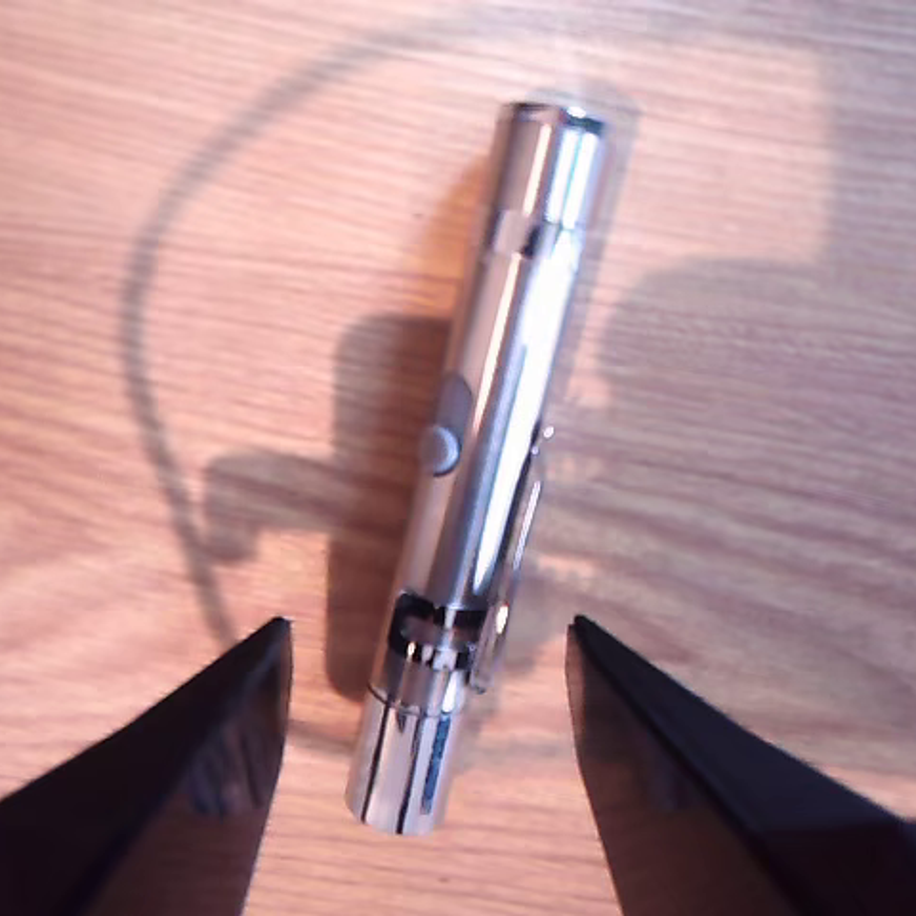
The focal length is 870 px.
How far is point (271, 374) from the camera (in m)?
0.144
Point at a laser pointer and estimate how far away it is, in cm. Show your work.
Position in the image: (474, 466)
Opposite edges: (399, 832), (568, 103)
Size in the image = √((568 - 399)² + (832 - 103)²) = 748 px
Real size ≈ 11.3 cm
Distance = focal length · real size / size in the image = 870 · 11.3 / 748 = 13.1 cm
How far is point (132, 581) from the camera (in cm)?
15.5
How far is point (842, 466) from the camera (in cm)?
13.1
